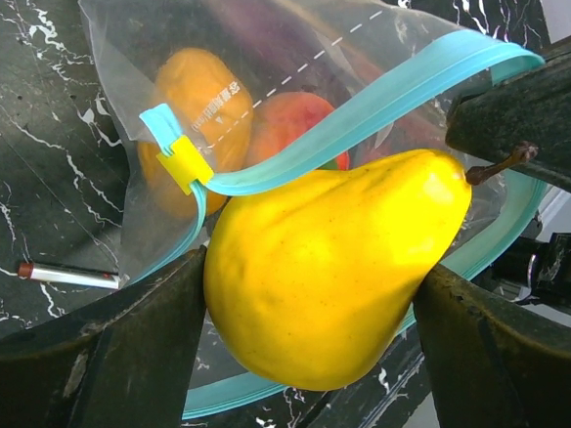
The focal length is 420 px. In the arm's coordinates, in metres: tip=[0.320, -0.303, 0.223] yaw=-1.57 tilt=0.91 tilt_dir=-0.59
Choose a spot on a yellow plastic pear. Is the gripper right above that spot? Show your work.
Yellow plastic pear: pixel (328, 261)
Where the gripper would land: (308, 259)
Error right in the picture ≈ -0.015 m, ignoring height (the point only appears right of the landing spot because of the viewpoint)
Error up in the picture ≈ 0.010 m
Picture right, in the arm's axes = (cos(yaw), sin(yaw)) = (cos(-1.57), sin(-1.57)) = (0.001, -1.000)
Picture up, in the arm's axes = (-sin(yaw), cos(yaw)) = (1.000, 0.001)
Move = error right × picture right + error up × picture up = -0.015 × (0.001, -1.000) + 0.010 × (1.000, 0.001) = (0.010, 0.015) m
Target = tip + move = (0.320, -0.303) + (0.010, 0.015) = (0.330, -0.288) m
Length of the move = √(0.010² + 0.015²) = 0.018 m
Lined up (within 0.02 m)? 0.018 < 0.02, so yes
